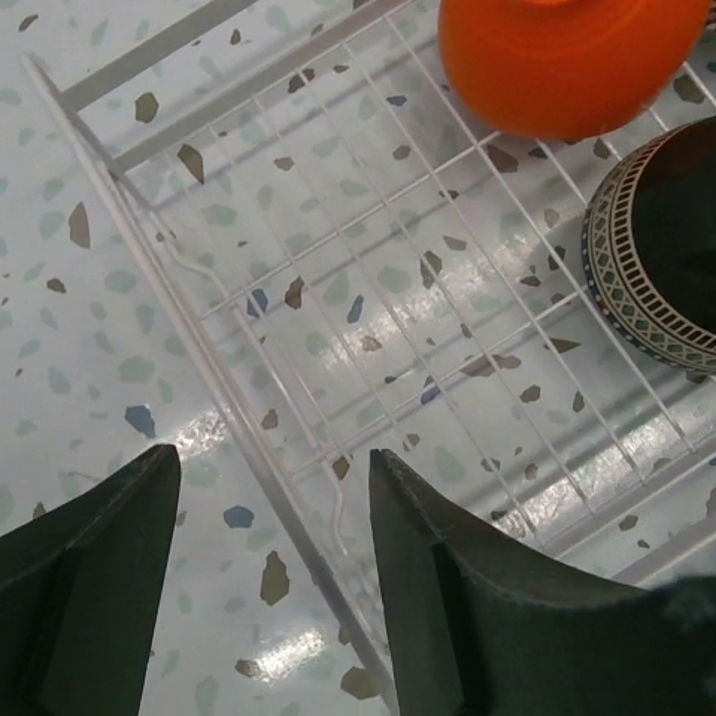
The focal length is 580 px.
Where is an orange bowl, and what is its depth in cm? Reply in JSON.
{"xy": [545, 67], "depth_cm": 23.4}
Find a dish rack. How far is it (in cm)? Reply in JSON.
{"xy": [360, 254], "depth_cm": 31.9}
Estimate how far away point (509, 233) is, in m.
0.315
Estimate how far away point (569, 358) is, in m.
0.304
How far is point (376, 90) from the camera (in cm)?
32.9
